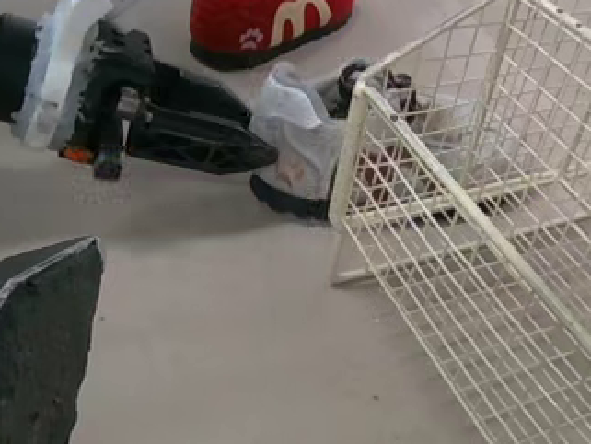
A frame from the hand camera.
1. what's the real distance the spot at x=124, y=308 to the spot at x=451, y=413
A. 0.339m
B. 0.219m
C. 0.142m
C. 0.142m
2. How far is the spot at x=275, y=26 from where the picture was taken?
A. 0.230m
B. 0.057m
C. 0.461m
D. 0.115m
C. 0.461m
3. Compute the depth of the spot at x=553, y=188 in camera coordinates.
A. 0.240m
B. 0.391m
B. 0.391m
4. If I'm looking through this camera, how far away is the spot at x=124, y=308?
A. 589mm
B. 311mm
B. 311mm
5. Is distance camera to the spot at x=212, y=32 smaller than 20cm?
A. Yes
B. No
B. No
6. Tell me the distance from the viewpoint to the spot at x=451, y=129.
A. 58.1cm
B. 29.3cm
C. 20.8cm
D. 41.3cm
D. 41.3cm
